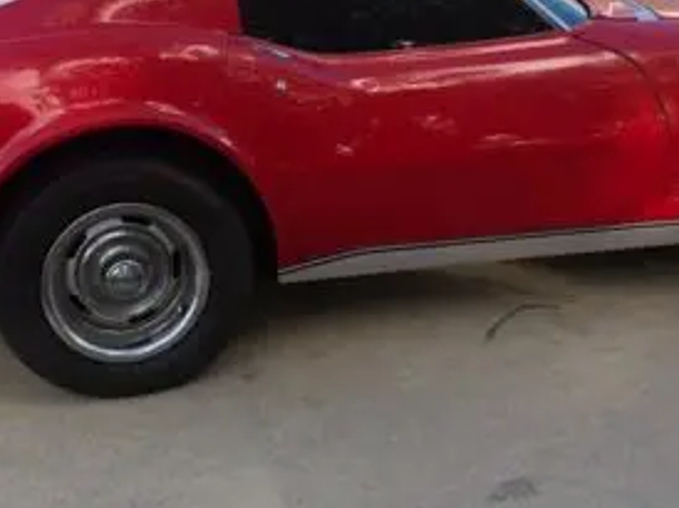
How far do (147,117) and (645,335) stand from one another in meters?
1.74

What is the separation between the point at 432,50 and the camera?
4023 mm

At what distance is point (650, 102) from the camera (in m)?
4.13

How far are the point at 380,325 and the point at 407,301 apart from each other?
0.70 ft

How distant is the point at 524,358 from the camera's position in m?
4.21

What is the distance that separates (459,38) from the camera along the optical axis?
4.07 meters

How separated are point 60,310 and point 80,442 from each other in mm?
365

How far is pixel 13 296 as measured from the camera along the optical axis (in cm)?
373

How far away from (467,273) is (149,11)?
157 cm

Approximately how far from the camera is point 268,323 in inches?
175

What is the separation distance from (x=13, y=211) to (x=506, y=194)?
56.0 inches

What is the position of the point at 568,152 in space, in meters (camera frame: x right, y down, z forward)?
(0.68, -0.30, 4.08)

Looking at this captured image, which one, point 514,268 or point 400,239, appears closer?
point 400,239

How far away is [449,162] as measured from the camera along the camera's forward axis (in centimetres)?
399

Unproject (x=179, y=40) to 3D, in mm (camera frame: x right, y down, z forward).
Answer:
(-440, -587, 3774)

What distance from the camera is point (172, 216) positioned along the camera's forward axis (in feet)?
12.5

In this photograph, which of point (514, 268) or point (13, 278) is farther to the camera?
point (514, 268)

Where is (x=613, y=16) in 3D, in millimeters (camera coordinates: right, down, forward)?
(857, -744, 4268)

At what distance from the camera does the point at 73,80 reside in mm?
3650

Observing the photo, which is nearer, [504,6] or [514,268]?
[504,6]

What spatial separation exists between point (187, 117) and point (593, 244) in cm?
136
